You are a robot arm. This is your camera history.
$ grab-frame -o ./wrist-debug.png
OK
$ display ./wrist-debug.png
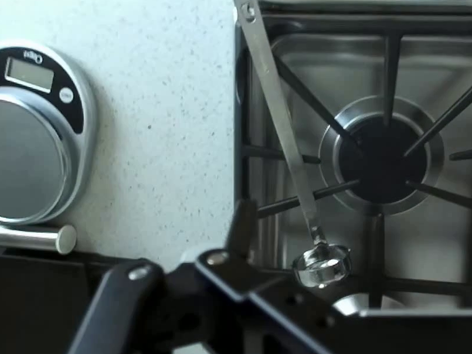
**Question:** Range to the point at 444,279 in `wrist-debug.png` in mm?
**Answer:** About 439 millimetres from the camera.

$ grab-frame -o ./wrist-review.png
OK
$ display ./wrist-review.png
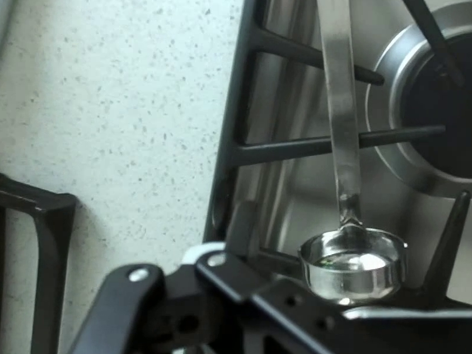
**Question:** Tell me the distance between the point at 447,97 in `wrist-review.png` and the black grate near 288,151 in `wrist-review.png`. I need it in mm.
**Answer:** They're about 104 millimetres apart.

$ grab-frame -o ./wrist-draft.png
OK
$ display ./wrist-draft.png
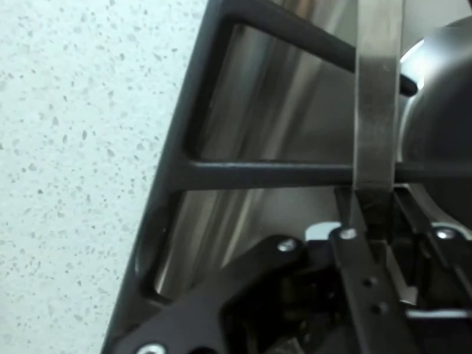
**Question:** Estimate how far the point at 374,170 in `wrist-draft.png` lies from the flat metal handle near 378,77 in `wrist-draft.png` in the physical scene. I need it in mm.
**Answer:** About 34 millimetres apart.

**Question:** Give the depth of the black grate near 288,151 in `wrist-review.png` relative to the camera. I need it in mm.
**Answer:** Somewhere near 250 millimetres.

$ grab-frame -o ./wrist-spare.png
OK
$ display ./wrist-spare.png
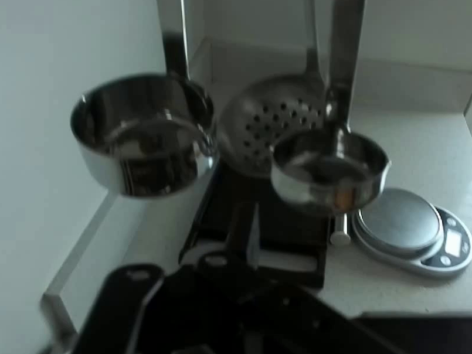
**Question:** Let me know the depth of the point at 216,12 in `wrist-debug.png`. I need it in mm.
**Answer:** Somewhere near 451 millimetres.

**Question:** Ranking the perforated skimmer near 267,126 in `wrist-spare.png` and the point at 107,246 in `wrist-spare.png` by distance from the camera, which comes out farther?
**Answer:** The more distant is the point at 107,246 in `wrist-spare.png`.

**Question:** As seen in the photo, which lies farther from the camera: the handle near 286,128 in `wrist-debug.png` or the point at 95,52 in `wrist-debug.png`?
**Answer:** The point at 95,52 in `wrist-debug.png` is further.

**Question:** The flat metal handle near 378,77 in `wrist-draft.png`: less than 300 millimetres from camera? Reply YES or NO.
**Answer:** YES.

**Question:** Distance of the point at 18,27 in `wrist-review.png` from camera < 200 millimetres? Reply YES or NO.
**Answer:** NO.

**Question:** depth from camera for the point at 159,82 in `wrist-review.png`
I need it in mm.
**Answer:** Depth: 316 millimetres.

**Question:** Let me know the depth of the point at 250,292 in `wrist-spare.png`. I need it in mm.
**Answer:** The camera is 95 millimetres from the point at 250,292 in `wrist-spare.png`.

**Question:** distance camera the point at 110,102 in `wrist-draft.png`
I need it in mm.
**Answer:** That's 227 millimetres.

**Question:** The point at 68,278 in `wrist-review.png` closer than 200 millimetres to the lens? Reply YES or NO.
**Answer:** NO.

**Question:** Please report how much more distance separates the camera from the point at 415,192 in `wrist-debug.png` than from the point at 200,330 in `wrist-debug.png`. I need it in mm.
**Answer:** Approximately 306 millimetres.

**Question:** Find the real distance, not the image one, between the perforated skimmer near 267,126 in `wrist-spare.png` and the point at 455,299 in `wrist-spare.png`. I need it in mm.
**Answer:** Roughly 520 millimetres.

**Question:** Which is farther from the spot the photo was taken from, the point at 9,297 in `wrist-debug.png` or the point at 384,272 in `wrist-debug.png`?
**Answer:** The point at 9,297 in `wrist-debug.png` is farther.

